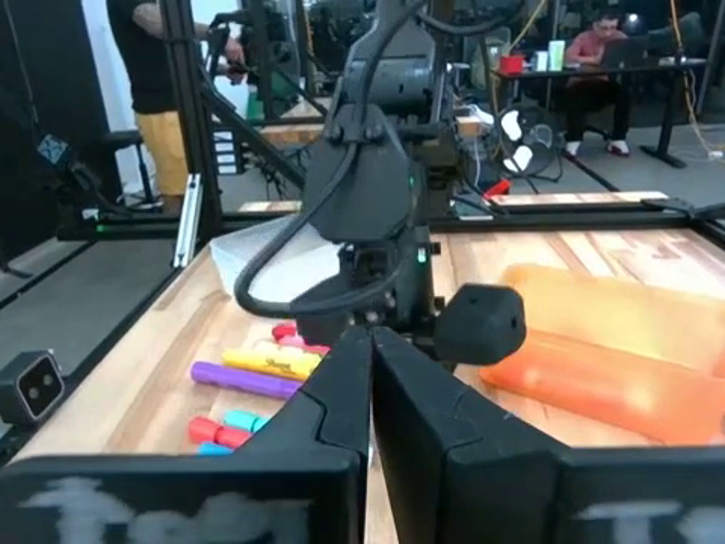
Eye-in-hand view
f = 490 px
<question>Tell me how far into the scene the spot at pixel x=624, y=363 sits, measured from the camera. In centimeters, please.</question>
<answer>36.0</answer>
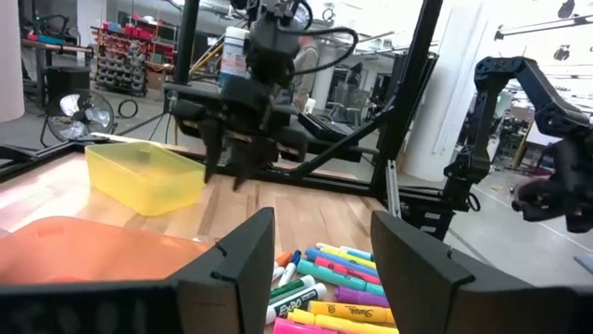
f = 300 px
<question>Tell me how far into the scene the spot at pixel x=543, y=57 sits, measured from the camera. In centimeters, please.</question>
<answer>429.4</answer>
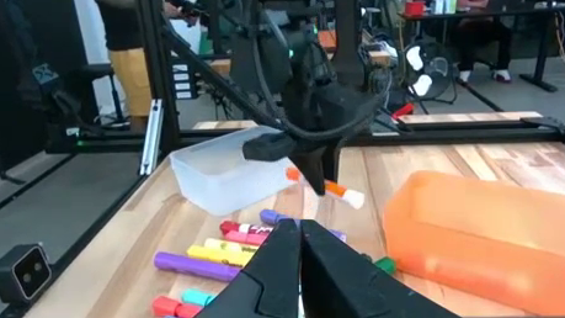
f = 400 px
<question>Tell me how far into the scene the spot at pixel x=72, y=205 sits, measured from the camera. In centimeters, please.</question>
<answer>247.3</answer>
